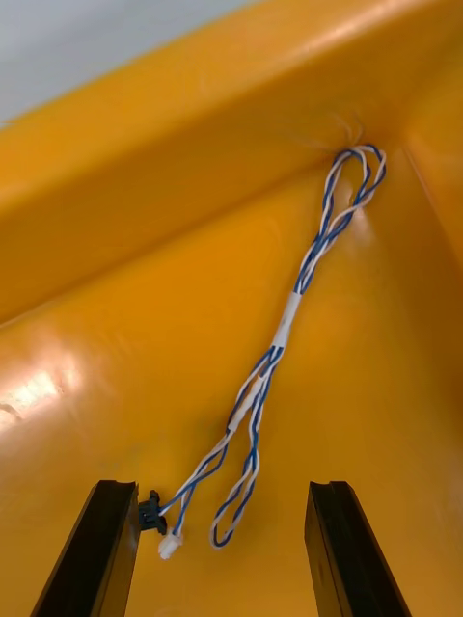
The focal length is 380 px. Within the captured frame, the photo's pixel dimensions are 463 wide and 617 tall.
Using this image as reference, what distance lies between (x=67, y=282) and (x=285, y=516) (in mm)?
113

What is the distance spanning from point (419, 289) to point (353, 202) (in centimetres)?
3.9

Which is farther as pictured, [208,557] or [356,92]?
[208,557]

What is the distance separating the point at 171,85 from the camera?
71 millimetres

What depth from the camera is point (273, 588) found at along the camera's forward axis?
0.135 meters

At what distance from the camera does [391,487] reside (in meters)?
0.136

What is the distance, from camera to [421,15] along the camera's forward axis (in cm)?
7.5

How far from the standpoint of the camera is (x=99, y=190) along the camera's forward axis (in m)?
0.082

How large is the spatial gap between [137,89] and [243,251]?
0.073 meters

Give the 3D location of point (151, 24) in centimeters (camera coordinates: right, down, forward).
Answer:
(-2.7, -10.6, 14.1)

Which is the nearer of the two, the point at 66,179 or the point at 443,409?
the point at 66,179

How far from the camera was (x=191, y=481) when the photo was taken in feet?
0.438

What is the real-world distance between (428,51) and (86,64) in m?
0.116

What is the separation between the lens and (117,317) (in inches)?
5.35

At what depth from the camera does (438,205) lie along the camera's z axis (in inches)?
5.30

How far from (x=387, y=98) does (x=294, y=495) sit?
13.1cm

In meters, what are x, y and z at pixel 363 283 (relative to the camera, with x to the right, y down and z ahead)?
(0.050, -0.009, 0.137)

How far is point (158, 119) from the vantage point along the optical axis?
0.071 metres

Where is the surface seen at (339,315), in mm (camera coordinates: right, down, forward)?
(42, 3, 137)

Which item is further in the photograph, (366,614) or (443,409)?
(443,409)

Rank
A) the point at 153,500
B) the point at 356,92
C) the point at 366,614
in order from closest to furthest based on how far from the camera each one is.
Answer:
1. the point at 366,614
2. the point at 356,92
3. the point at 153,500

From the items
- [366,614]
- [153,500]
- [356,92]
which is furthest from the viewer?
[153,500]

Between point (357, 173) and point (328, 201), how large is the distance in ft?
0.053
